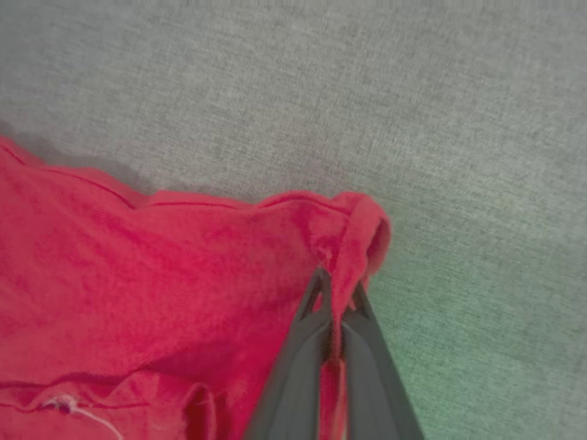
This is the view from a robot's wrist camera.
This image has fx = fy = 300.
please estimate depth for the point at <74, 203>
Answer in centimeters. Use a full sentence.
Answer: From the viewpoint of this photo, the point at <74, 203> is 11.9 centimetres away.
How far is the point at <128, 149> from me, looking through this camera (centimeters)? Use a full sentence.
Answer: The camera sees the point at <128, 149> at a depth of 12.7 centimetres.
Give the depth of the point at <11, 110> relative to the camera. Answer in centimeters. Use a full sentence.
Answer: The photo places the point at <11, 110> at a depth of 13.7 centimetres.
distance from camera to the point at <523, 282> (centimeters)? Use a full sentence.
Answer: The range from the camera to the point at <523, 282> is 10.3 centimetres.
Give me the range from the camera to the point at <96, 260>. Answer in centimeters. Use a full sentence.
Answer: Looking through the camera, the point at <96, 260> is about 11.9 centimetres away.
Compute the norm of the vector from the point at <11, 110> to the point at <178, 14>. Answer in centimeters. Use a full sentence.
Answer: A string stretched from the point at <11, 110> to the point at <178, 14> would measure 8.4 centimetres.
